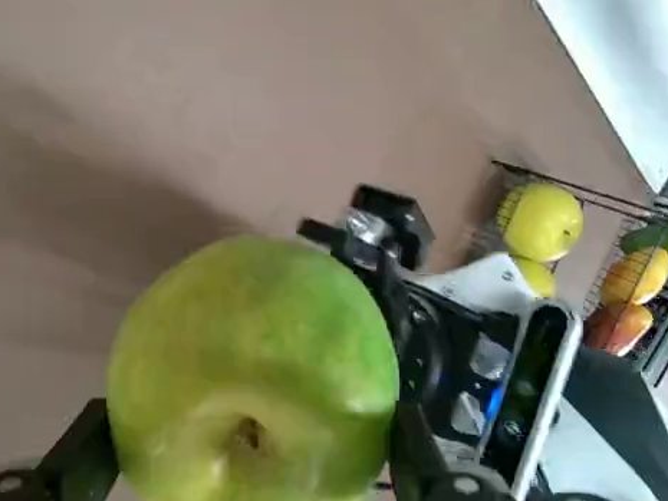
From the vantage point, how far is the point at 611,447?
0.230m

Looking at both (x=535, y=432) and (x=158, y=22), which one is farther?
(x=158, y=22)

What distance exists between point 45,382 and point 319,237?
0.385 meters

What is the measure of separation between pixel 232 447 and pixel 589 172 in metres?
1.015

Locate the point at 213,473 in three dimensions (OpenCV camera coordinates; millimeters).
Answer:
(-28, 52, 130)

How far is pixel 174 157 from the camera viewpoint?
0.512 metres

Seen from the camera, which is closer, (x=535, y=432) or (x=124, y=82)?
(x=535, y=432)

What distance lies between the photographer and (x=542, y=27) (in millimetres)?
782

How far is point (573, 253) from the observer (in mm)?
1083

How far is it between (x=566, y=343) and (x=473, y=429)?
2.09 inches

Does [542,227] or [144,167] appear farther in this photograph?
[542,227]

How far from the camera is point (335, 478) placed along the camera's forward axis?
12.9 centimetres

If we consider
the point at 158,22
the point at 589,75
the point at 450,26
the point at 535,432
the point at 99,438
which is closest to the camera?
the point at 99,438

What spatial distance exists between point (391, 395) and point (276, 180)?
47.5cm

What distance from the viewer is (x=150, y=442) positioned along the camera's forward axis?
0.406ft

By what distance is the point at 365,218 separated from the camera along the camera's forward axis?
0.845 ft

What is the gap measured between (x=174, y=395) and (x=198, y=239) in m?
0.454

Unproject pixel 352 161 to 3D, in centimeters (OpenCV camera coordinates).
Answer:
(2.1, -10.4, 65.4)

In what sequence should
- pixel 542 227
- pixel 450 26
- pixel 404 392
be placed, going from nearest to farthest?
pixel 404 392 → pixel 450 26 → pixel 542 227

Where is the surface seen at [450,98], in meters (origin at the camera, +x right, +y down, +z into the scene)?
(0.147, -0.194, 0.718)

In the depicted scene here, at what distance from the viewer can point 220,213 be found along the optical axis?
0.566 meters

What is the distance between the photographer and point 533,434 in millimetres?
216
